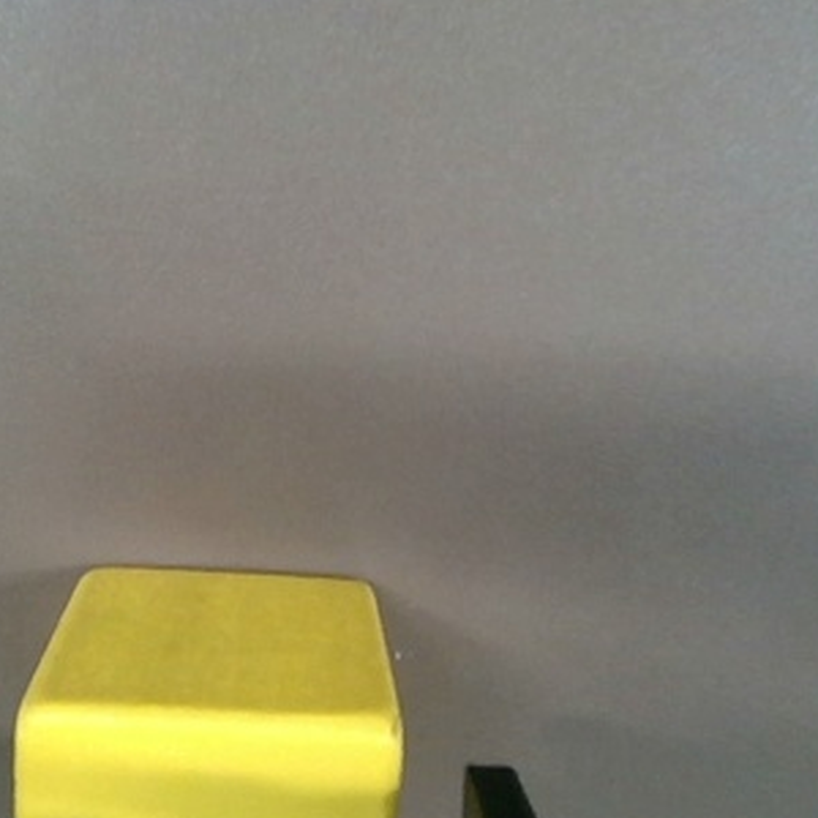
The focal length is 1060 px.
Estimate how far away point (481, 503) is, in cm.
17.9
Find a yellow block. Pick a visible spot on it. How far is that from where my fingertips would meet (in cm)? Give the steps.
Where the fingertips would meet: at (226, 811), depth ~ 16.4 cm
Yellow block: at (208, 723), depth ~ 13.6 cm
Forward = object depth - fingertip depth = 13.6 - 16.4 = -2.8 cm
Right of the fingertips ~ 0.0 cm
Down from the fingertips ~ -2.2 cm
Total distance = sqrt(forward**2 + right**2 + down**2) = sqrt((-2.8)**2 + 0.0**2 + (-2.2)**2) = 3.6 cm
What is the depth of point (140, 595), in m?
0.169
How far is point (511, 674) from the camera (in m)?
0.186
